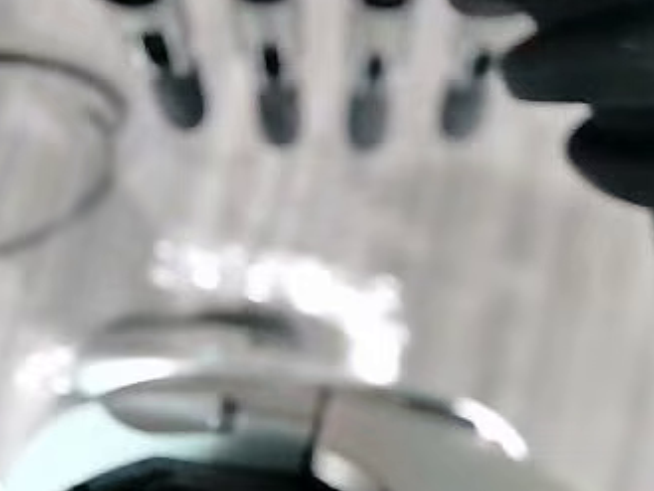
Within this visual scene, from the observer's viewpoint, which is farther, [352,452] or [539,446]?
[539,446]

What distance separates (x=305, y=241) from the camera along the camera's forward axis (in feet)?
1.994

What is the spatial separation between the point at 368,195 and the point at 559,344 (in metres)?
0.271

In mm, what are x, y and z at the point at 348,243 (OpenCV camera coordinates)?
(22, -2, 620)

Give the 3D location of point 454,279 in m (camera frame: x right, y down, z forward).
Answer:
(0.134, 0.036, 0.648)

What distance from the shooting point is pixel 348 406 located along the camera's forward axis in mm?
180

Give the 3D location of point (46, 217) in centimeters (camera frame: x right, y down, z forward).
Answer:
(-25.8, -2.6, 54.7)

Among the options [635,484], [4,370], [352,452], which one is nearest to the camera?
[352,452]

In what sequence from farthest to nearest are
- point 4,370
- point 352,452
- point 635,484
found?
1. point 635,484
2. point 4,370
3. point 352,452

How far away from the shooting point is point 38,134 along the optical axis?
21.59 inches

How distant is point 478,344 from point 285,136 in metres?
0.531

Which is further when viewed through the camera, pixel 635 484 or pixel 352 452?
pixel 635 484

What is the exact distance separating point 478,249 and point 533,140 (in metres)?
0.137

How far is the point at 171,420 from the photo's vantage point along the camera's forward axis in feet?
0.662

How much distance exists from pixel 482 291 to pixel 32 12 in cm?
52.1

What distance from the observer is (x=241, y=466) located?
0.190 meters

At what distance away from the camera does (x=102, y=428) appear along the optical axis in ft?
0.686

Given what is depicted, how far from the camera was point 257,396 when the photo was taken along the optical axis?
0.202 meters

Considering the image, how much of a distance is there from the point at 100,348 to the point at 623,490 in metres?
0.592

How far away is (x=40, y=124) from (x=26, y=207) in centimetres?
7.8

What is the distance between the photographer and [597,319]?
692 mm

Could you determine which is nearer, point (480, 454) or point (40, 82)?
point (480, 454)

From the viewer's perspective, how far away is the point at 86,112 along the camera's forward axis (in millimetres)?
560
